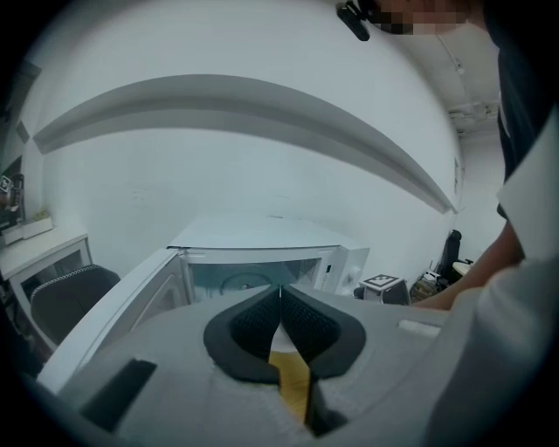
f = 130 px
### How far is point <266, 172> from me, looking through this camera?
0.554 m

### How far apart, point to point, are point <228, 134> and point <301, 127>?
0.339 m

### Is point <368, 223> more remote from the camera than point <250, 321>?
yep

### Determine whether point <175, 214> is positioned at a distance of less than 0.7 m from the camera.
yep

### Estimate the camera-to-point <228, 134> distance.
0.479 m

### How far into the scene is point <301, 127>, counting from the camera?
0.546 m

